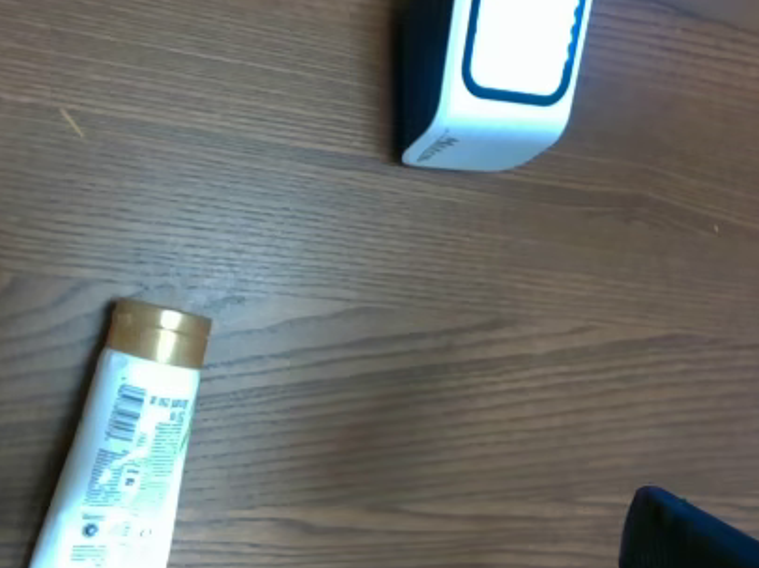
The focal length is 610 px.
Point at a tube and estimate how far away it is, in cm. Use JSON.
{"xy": [100, 555], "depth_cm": 28.5}
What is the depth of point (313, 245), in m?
0.363
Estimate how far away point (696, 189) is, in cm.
47.6
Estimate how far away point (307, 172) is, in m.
0.364
